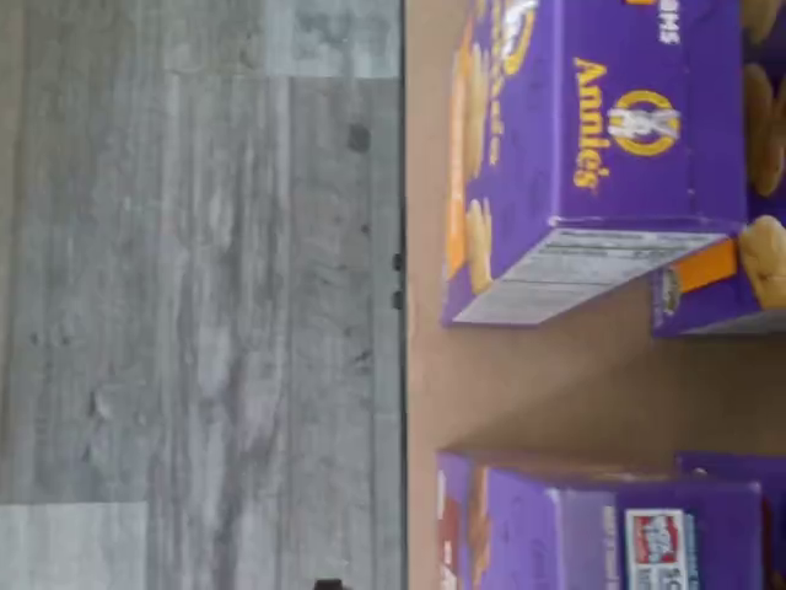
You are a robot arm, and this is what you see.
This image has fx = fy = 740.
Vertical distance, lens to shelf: 363mm
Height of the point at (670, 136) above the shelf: 201mm
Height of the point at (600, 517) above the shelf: 203mm
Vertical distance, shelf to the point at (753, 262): 93mm
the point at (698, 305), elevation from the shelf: 49mm
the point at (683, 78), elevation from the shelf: 201mm
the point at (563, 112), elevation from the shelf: 200mm
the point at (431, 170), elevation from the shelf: 0mm
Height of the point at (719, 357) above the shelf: 0mm
